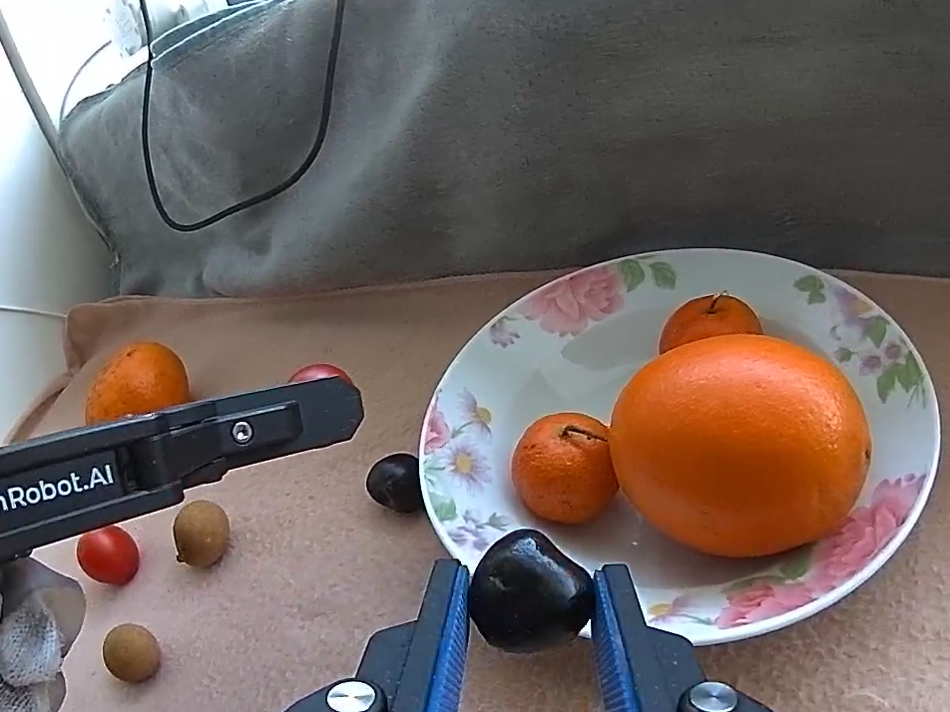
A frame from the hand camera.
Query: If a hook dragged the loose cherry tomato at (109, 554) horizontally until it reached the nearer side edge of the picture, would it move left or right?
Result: Left.
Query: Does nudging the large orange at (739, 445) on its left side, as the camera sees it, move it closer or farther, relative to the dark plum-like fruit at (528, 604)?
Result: Farther.
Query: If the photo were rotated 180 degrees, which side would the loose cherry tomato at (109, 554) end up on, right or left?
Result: Right.
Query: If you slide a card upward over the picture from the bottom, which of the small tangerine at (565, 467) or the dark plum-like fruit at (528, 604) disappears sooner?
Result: The dark plum-like fruit.
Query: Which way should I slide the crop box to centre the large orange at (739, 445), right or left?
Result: Right.
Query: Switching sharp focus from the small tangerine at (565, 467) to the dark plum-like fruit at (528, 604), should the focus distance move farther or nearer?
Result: Nearer.
